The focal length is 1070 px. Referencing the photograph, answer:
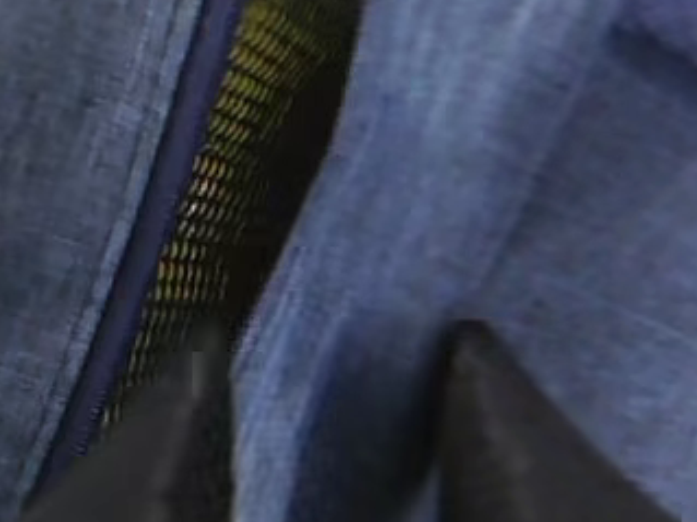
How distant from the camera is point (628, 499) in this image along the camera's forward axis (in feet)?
0.279

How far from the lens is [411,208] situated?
0.111m

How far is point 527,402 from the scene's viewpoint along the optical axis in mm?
99

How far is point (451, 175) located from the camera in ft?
0.362

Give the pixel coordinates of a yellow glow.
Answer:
[234,49]

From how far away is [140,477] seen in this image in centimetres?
8.7

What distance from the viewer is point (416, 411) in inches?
4.77

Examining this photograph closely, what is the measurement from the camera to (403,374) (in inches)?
4.62

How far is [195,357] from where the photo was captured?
10.7 centimetres

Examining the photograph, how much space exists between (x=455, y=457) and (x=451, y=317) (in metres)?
0.019

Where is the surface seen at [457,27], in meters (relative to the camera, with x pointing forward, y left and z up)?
(0.109, -0.011, 0.024)

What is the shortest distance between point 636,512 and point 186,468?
0.036 m

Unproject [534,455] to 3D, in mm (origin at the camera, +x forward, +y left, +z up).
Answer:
(90, -15, -16)
